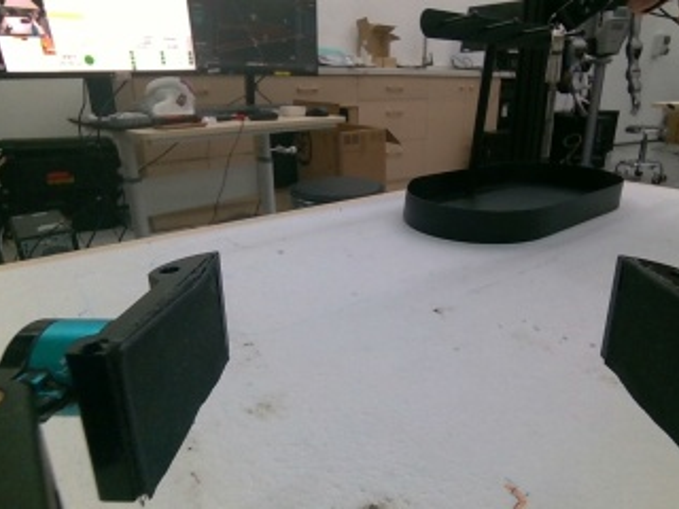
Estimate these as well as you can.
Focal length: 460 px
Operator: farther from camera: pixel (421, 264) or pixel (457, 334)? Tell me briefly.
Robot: That's pixel (421, 264).
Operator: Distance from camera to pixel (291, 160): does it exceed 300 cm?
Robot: no
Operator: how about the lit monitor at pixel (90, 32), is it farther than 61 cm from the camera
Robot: yes
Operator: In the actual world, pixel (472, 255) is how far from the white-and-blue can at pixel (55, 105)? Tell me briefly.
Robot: This image doesn't seem to have a white-and-blue can in it.
